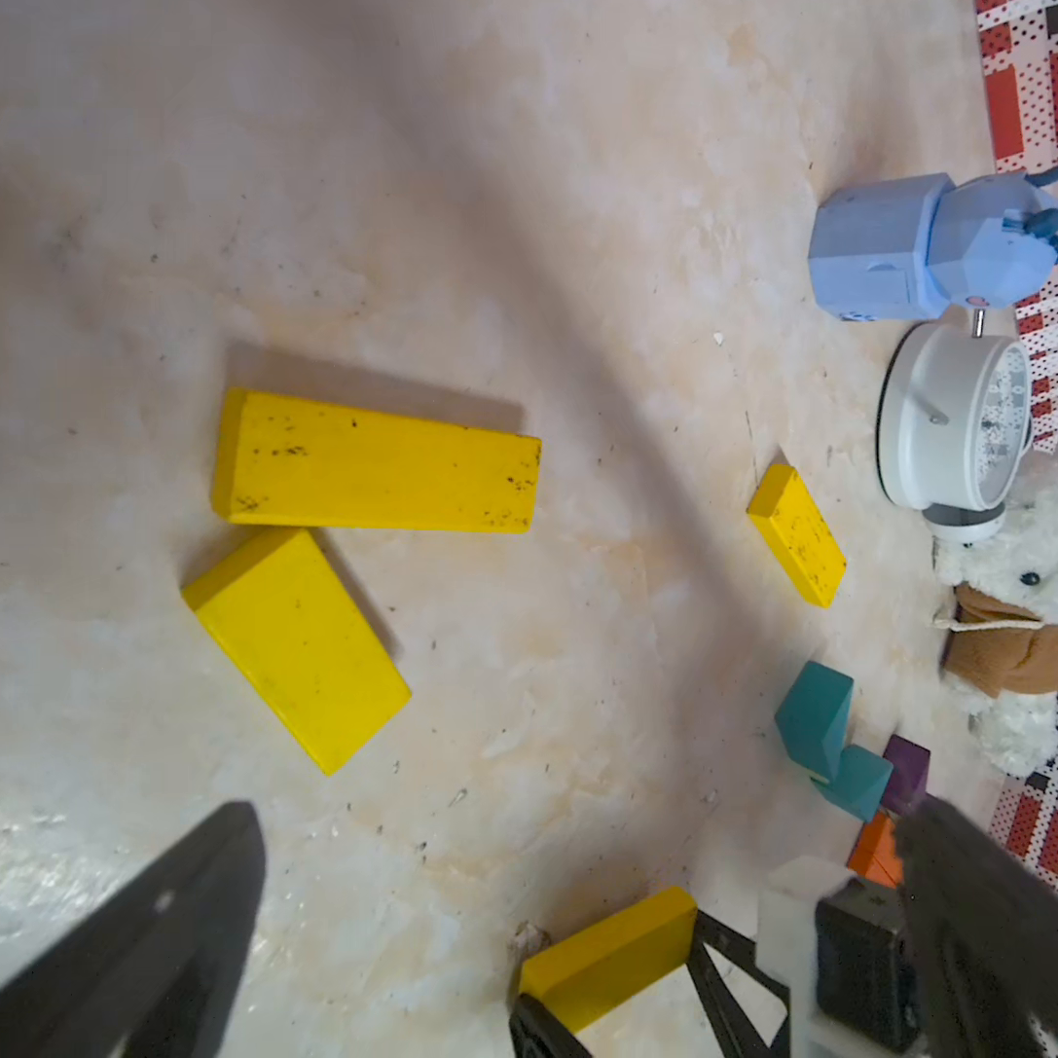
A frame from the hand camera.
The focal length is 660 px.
object width the yellow bar seen at (319, 463) = 1.1 inches
the yellow bar seen at (319, 463) max extent = 3.6 inches
front-most of the teal block seen at (813, 714), the yellow bar seen at (319, 463) = the yellow bar
